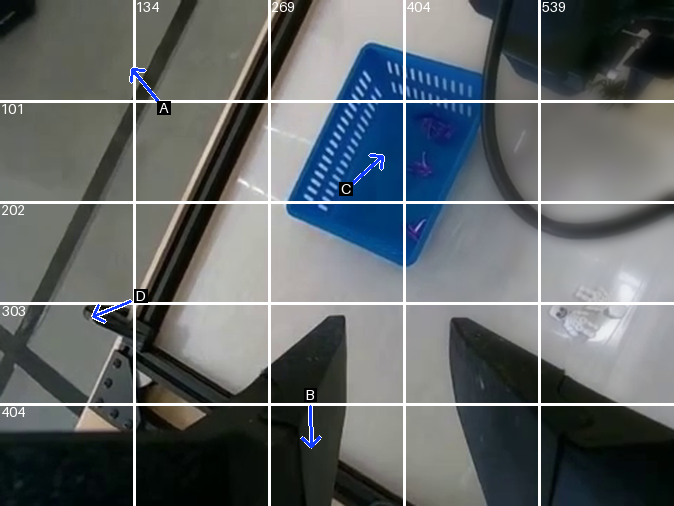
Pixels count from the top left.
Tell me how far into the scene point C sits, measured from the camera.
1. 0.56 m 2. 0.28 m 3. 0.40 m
3. 0.40 m
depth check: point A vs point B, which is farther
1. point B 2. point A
2. point A
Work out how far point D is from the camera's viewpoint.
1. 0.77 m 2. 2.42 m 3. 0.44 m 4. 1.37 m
3. 0.44 m
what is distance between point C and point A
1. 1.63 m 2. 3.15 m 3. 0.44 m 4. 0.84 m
1. 1.63 m
